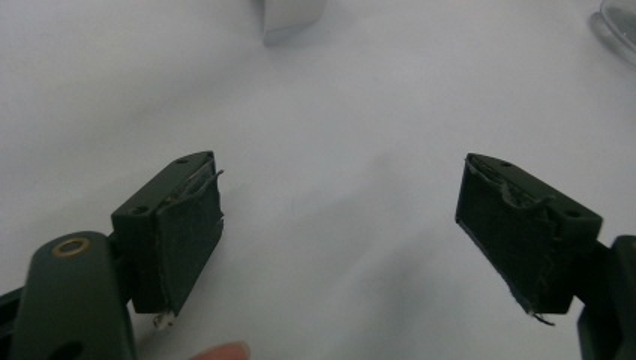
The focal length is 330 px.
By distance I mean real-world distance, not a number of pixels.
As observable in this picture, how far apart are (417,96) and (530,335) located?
0.111 meters

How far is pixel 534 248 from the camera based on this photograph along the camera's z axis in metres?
0.072

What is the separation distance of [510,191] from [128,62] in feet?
0.458

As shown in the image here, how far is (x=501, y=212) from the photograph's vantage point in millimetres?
81

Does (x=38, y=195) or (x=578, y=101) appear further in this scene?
(x=578, y=101)

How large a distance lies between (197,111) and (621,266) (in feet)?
0.420

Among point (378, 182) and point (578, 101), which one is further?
point (578, 101)

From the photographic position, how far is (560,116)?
188mm

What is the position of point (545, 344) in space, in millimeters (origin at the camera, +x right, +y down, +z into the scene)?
(83, 60, 116)

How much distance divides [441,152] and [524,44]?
134mm

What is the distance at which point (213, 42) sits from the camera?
143 mm

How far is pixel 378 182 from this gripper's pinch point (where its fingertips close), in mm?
24

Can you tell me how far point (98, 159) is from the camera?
0.105m

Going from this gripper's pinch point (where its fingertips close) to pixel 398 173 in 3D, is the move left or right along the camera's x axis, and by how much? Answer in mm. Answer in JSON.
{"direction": "right", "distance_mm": 24}

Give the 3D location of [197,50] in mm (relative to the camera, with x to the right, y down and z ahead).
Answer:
(-51, -55, 139)

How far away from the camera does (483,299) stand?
0.389 feet

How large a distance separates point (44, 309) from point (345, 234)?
0.084 meters

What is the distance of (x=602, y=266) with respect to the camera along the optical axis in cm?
6.7

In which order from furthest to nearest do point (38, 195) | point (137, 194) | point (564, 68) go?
point (564, 68), point (38, 195), point (137, 194)

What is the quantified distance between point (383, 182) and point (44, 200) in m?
0.113

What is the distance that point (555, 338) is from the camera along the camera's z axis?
118mm

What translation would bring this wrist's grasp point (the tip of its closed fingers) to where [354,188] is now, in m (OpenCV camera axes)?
(0.004, -0.003, 0.014)

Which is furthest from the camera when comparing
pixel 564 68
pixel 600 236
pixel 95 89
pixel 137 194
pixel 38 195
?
pixel 564 68

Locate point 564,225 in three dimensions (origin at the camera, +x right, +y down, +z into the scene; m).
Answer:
(0.051, 0.010, 0.066)

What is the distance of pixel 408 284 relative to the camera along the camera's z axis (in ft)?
0.371

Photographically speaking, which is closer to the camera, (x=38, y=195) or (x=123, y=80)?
(x=38, y=195)

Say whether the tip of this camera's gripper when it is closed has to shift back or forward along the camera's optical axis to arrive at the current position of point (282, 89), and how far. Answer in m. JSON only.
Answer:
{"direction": "forward", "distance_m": 0.028}
